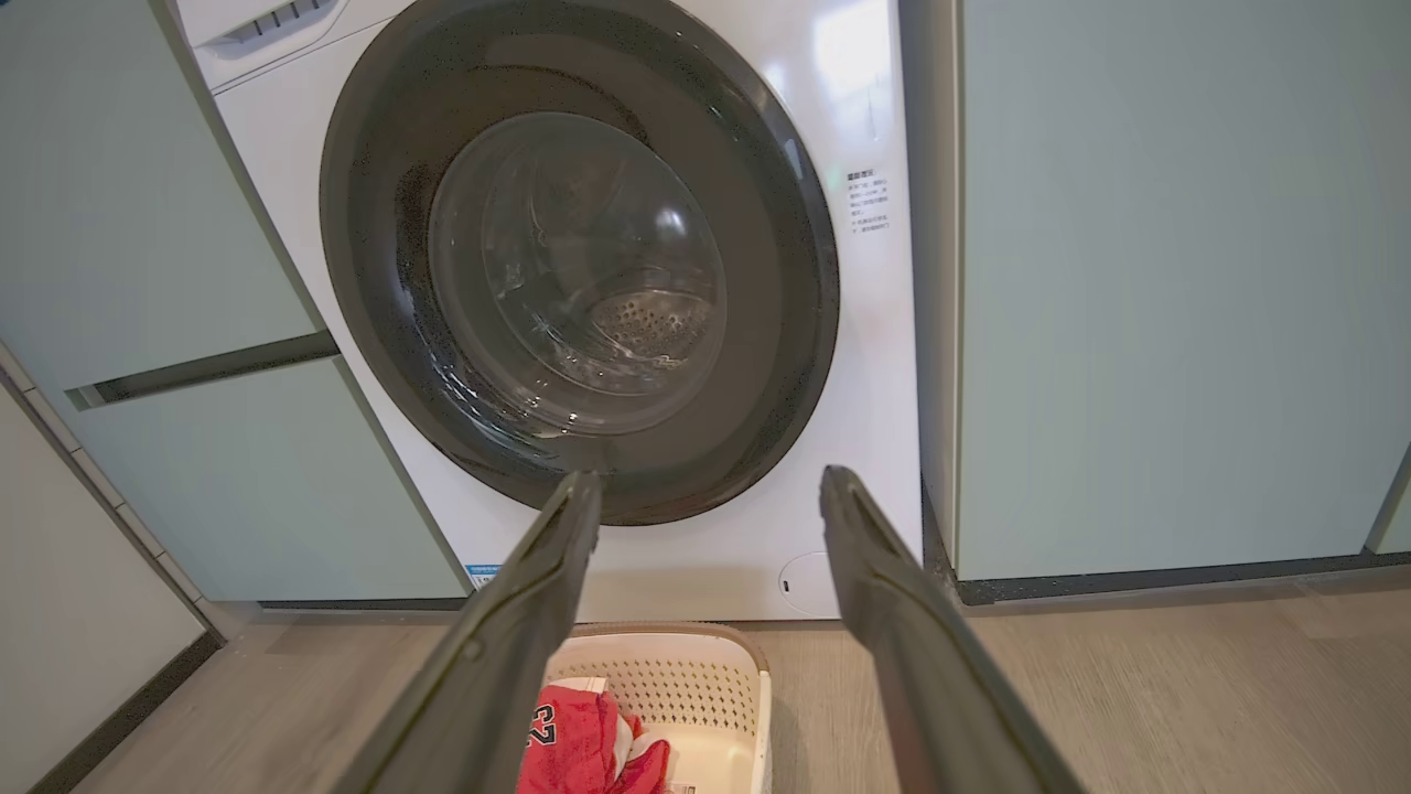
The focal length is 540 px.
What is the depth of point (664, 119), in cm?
40.2
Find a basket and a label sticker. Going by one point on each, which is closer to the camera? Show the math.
Basket: at (684, 671), depth ≈ 55.7 cm
Label sticker: at (864, 180), depth ≈ 42.0 cm
Compare the depths: 42.0 < 55.7
Closer to the camera: label sticker
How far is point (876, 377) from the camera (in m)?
0.500
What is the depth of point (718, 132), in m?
0.394
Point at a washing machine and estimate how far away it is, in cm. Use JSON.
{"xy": [580, 183], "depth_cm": 47.0}
